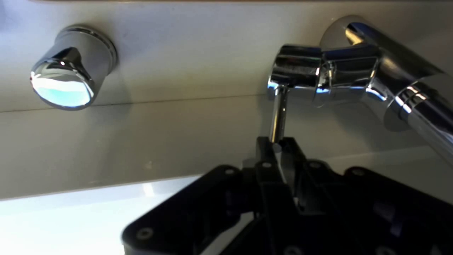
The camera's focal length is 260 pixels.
Q: How far away from the viewer does the faucet handle @ (279, 115) sit in inches?
A: 7.1 inches
Q: How long is the short chrome cap @ (70, 71) in reality in inches?
A: 2.7 inches
Q: what is distance of the short chrome cap @ (70, 71) to the camera
Measure in inches.
A: 6.9 inches
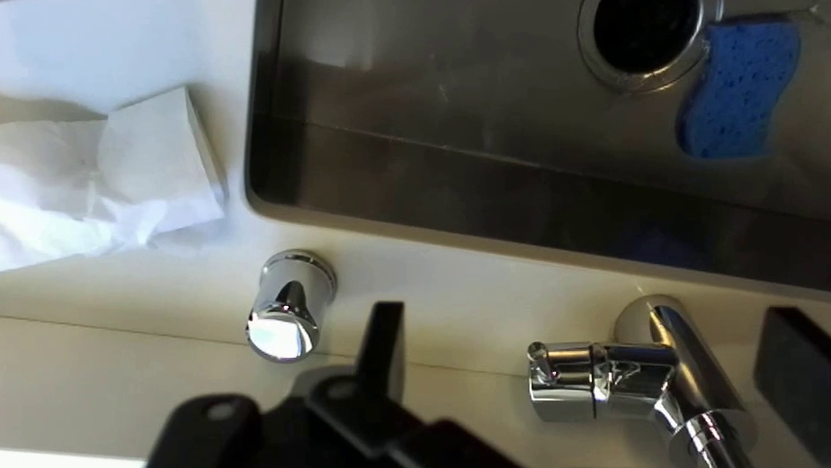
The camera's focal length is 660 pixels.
Q: How far away from the viewer does the handle @ (545, 367) sit in inches?
A: 15.3 inches
Q: How long is the chrome cap @ (290, 306) in reality in inches?
A: 2.8 inches
Q: what is distance of the chrome cap @ (290, 306) to the camera
Measure in inches.
A: 14.4 inches
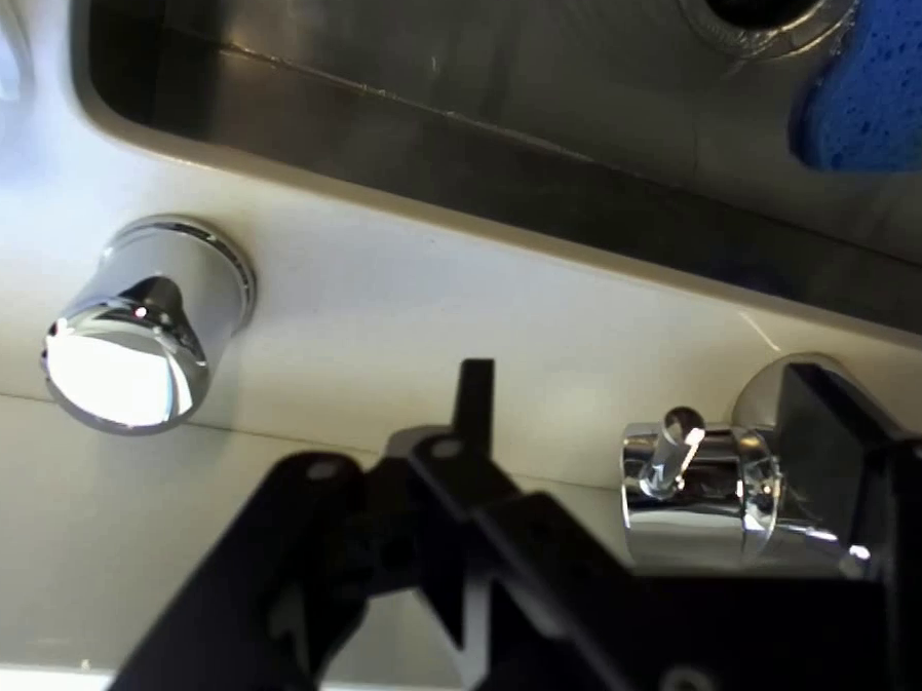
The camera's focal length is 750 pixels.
Q: How far away from the viewer does the slim chrome lever @ (680, 451) sit in inches?
A: 9.0 inches
Q: what is distance of the chrome cap @ (144, 325) to the camera
Measure in inches.
A: 7.5 inches
